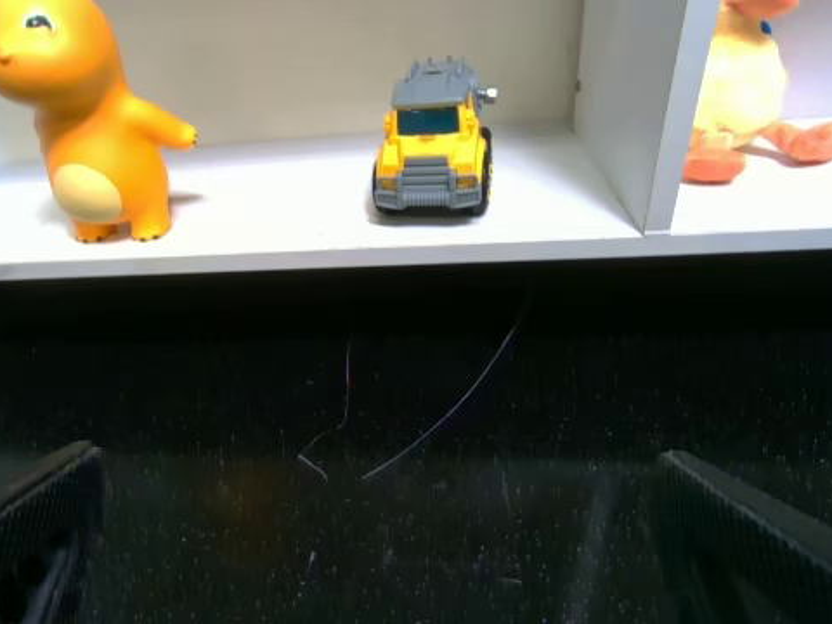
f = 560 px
Along the camera's viewing axis, the yellow toy truck is 0.284 m out.
The actual length of the yellow toy truck is close to 0.079 m.
For the yellow toy truck, the width is 0.055 m.
The camera is separated from the orange animal toy at column 49, row 58 by 0.271 m.
